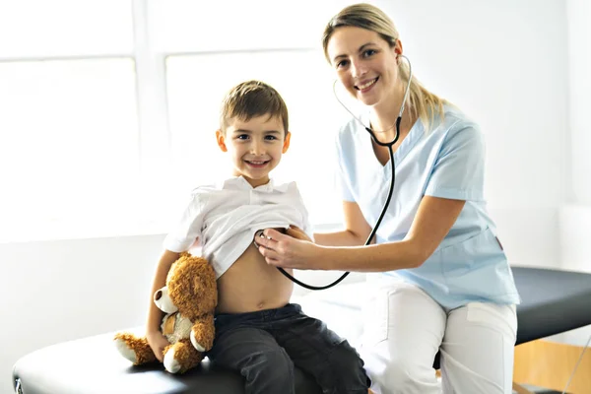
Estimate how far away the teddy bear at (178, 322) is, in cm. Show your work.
Endpoints: (212, 266), (133, 364)
Physical size ≈ 26.4 cm
Apparent size = √((212 − 133)² + (364 − 266)²) = 126 px
Focal length ≈ 750 px
Depth = focal length × physical size ÷ apparent size = 750 × 26.4 ÷ 126 = 157.1 cm
